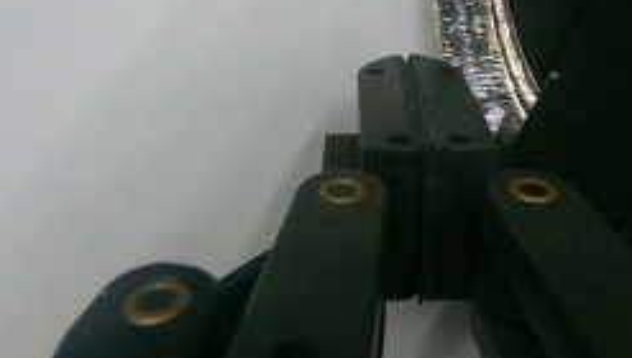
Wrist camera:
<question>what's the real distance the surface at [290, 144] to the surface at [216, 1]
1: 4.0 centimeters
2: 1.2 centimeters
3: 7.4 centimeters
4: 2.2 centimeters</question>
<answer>1: 4.0 centimeters</answer>
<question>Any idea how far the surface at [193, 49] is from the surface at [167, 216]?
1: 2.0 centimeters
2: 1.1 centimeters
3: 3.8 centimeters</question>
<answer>3: 3.8 centimeters</answer>
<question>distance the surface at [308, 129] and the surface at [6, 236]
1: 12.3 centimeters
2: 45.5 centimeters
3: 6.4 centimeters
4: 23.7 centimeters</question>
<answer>3: 6.4 centimeters</answer>
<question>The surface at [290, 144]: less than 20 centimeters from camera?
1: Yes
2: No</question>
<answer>1: Yes</answer>
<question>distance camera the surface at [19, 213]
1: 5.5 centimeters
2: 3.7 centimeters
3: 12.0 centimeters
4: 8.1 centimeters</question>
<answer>3: 12.0 centimeters</answer>
